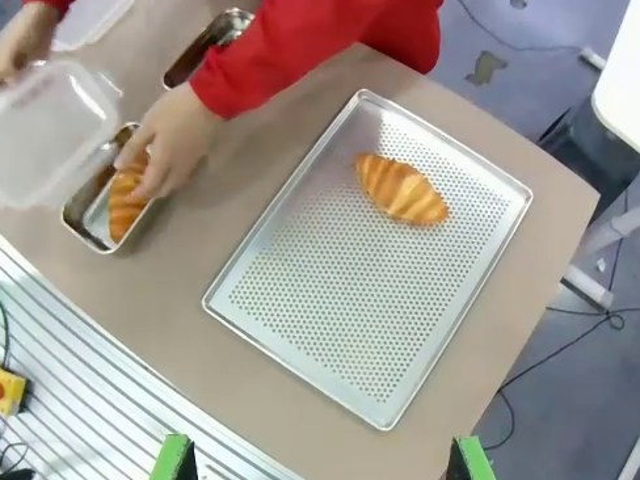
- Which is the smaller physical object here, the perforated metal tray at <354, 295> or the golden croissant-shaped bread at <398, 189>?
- The golden croissant-shaped bread.
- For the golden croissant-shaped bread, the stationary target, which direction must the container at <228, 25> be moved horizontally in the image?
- Right.
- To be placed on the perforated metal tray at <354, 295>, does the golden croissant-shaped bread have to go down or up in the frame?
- Down.
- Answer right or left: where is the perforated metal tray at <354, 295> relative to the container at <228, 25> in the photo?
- Right.
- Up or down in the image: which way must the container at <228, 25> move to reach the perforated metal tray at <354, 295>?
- Down.
